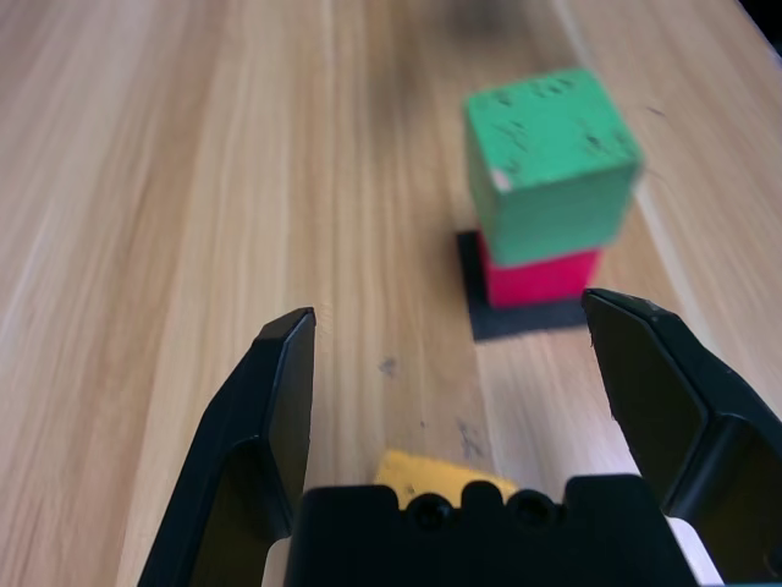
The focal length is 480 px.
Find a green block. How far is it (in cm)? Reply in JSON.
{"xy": [555, 159], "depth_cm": 13.2}
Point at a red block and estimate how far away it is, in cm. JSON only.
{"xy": [560, 278], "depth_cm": 18.2}
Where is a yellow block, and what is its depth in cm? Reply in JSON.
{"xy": [411, 476], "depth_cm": 13.5}
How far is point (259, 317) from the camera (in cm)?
21.5
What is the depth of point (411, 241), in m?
0.22
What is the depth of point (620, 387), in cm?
10.7
